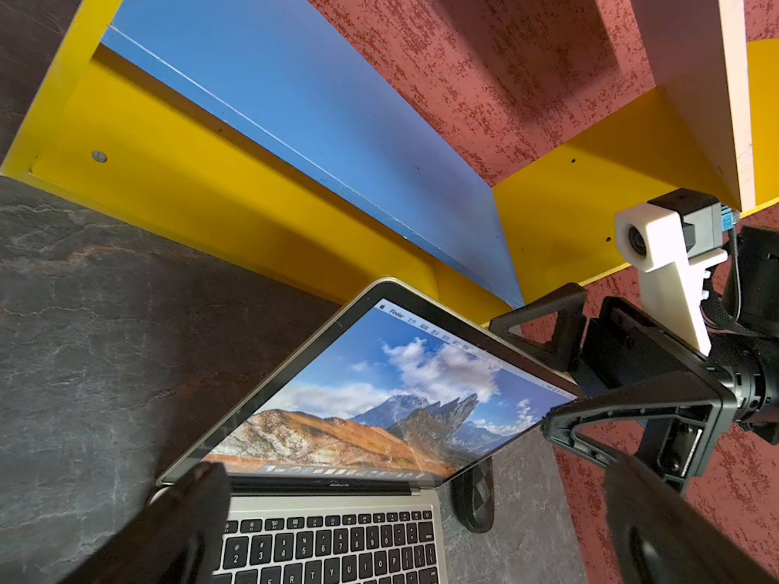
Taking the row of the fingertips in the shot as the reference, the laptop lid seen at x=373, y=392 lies above it.
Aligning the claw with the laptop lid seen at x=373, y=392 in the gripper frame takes 2.8 centimeters to the left and 11.2 centimeters down.
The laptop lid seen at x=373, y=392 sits 26.9 centimeters from the camera.
